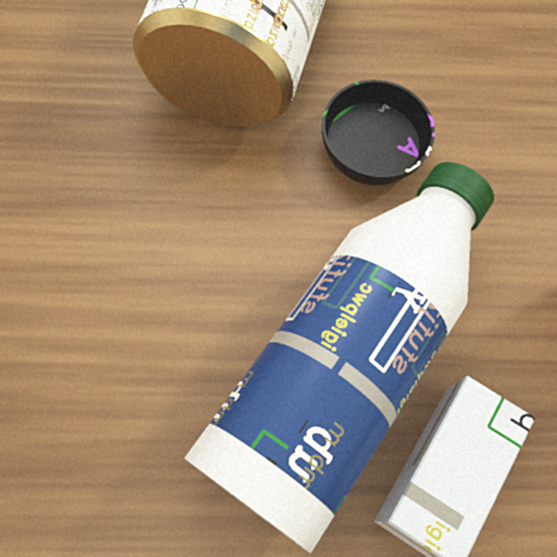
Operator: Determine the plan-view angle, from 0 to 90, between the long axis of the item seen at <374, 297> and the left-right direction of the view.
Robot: ~55 degrees
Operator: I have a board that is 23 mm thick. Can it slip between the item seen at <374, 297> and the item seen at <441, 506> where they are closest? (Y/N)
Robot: N
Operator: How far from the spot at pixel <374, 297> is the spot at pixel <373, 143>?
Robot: ~112 mm
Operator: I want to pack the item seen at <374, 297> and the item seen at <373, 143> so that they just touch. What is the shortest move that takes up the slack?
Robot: ~11 mm
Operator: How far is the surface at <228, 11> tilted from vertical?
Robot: ~78 degrees
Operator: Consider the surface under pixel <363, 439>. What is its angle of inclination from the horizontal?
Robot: ~49 degrees
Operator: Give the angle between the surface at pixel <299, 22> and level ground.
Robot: ~61 degrees
